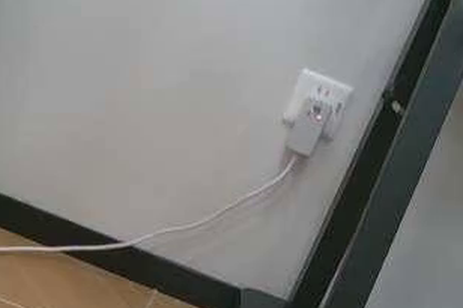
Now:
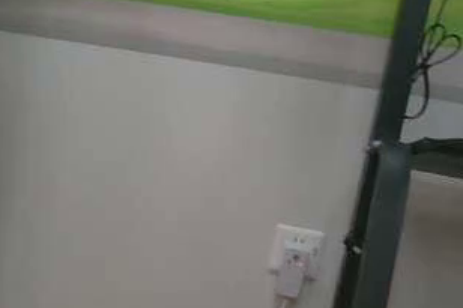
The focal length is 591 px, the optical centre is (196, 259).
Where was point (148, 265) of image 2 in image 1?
[147, 92]
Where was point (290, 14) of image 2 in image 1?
out of view
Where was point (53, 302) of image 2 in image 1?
[34, 118]
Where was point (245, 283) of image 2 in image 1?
[254, 131]
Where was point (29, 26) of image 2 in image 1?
out of view
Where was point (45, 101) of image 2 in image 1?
out of view
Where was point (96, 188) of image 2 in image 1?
out of view
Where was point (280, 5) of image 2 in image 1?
out of view
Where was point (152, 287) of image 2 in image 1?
[148, 119]
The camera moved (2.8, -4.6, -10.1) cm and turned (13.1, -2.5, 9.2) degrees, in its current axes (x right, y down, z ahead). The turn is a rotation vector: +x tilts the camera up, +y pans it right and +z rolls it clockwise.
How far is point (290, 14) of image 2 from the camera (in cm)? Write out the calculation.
Match in image 1: out of view, so can't triangulate
Estimated depth ≈ 99.5 cm
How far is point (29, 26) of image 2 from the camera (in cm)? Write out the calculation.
Match in image 1: out of view, so can't triangulate
Estimated depth ≈ 106.0 cm
